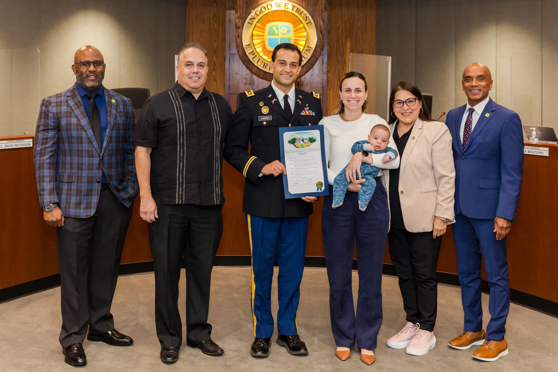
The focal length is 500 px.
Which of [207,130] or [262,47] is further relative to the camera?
[262,47]

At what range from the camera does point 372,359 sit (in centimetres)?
293

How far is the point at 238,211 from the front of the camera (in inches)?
191

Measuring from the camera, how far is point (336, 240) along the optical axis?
295 centimetres

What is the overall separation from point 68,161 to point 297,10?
486 cm

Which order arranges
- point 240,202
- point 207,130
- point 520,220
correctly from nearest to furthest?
point 207,130 < point 520,220 < point 240,202

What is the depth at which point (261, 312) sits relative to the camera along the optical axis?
10.0 ft

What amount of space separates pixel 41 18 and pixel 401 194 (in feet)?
21.1

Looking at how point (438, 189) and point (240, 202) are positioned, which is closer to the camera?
point (438, 189)

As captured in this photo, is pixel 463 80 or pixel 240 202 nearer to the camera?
pixel 463 80

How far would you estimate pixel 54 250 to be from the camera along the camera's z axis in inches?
170

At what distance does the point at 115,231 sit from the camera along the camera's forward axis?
312 cm

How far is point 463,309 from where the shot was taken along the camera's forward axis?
3.39m

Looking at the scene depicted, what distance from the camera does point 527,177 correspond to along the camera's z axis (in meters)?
4.00

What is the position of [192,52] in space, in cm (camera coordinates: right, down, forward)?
(-49, -75, 283)

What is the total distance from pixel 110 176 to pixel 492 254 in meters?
2.35

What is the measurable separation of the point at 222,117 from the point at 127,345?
1.55m

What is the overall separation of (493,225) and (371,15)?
4956mm

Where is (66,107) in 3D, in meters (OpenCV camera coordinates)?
(-1.24, -0.45, 2.91)

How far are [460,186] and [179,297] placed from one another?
2273 mm

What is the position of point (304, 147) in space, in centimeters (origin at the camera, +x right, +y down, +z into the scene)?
(15, -22, 284)

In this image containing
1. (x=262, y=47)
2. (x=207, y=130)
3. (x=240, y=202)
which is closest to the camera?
(x=207, y=130)

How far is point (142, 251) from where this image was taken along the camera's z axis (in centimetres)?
479
